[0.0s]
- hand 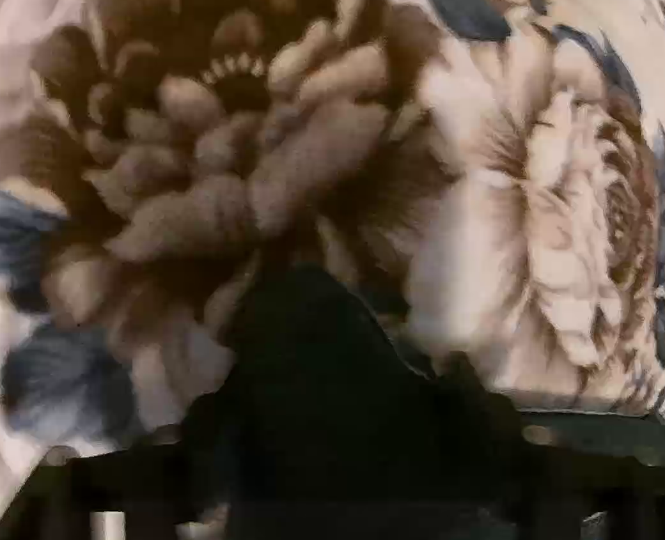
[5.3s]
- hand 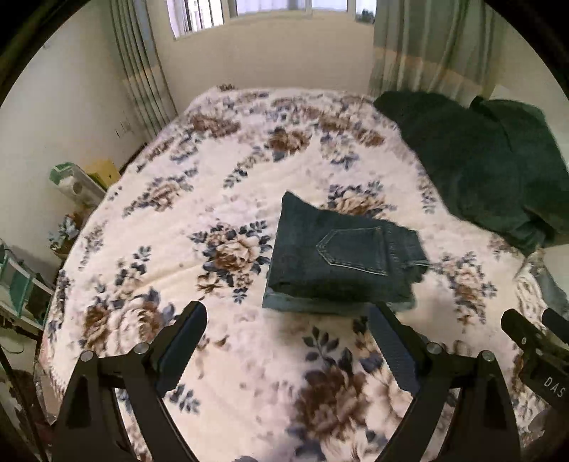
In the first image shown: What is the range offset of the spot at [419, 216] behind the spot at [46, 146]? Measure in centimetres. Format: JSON {"value_cm": 3.6}
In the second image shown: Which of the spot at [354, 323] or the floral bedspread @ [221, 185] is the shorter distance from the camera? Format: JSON {"value": "spot at [354, 323]"}
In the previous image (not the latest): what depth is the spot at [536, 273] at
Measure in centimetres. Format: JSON {"value_cm": 13.7}
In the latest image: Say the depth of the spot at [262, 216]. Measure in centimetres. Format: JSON {"value_cm": 42.4}
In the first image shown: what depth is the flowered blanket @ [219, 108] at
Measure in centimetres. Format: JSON {"value_cm": 10.1}
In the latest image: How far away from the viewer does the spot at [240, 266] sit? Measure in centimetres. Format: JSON {"value_cm": 36.4}
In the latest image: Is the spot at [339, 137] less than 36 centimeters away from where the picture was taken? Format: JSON {"value": false}
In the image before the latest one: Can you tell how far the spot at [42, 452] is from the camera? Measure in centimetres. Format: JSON {"value_cm": 8.6}
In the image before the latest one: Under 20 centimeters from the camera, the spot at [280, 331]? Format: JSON {"value": true}
